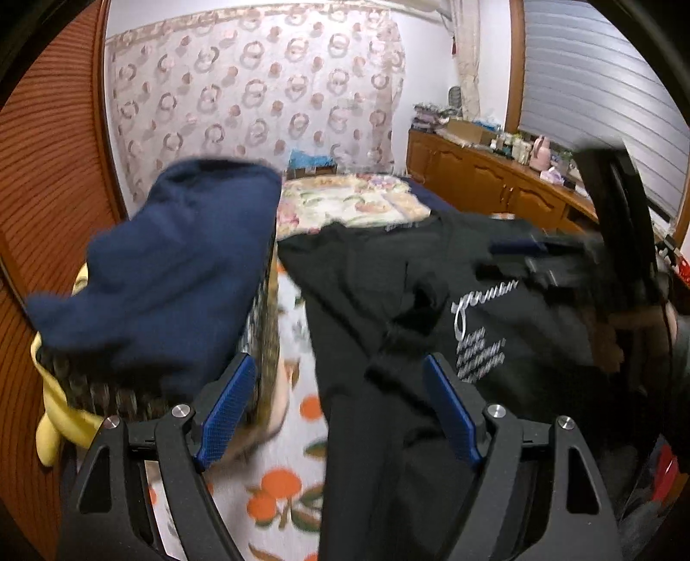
Operator: the depth at the surface at [403, 288]? Answer in centimetres. Leave out the unit.
Robot: 27.5
Operator: the depth at the surface at [173, 372]? Answer in centimetres. Leave out the unit.
Robot: 10.7
Operator: the depth at the surface at [436, 144]? Answer in centimetres. Leave out the unit.
Robot: 173.7
Operator: the depth at the surface at [464, 124]? Answer in centimetres. Leave out the unit.
Robot: 148.6
Operator: the depth at the surface at [534, 179]? Answer in centimetres. Leave out the unit.
Robot: 106.1
Operator: the depth at the surface at [176, 433]? Answer in centimetres. Leave out the unit.
Robot: 6.0
Operator: how far is the surface at [173, 372] from the surface at [534, 179] in real life
Answer in centimetres. Leave out the unit.
Robot: 160.8
